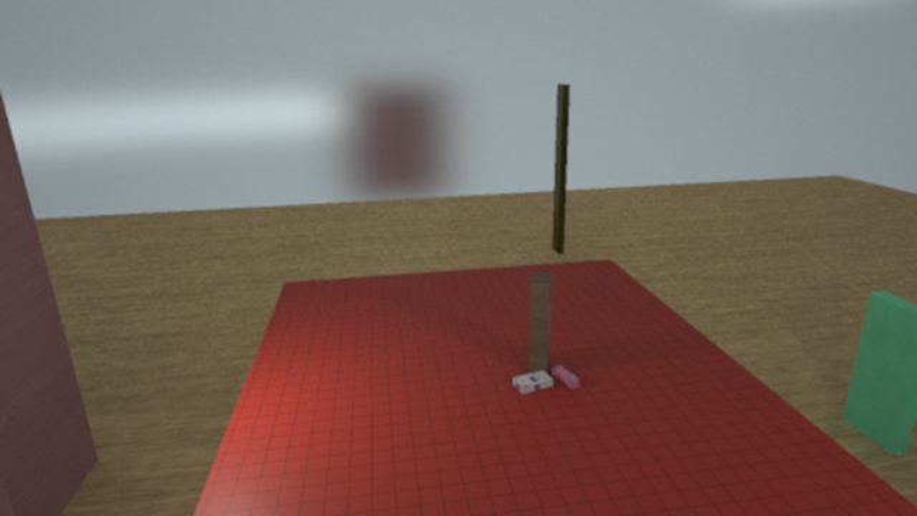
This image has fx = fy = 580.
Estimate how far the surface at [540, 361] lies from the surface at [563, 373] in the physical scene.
about 0.042 m

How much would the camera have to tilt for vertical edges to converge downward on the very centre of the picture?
about 71 degrees

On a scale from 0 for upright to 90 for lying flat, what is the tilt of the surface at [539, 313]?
about 0 degrees

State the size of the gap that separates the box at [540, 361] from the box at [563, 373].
about 0.008 m

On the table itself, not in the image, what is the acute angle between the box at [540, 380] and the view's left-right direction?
about 24 degrees

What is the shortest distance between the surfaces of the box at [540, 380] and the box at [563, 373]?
about 0.019 m

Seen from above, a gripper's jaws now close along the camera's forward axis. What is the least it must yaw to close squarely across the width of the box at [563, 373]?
about 62 degrees

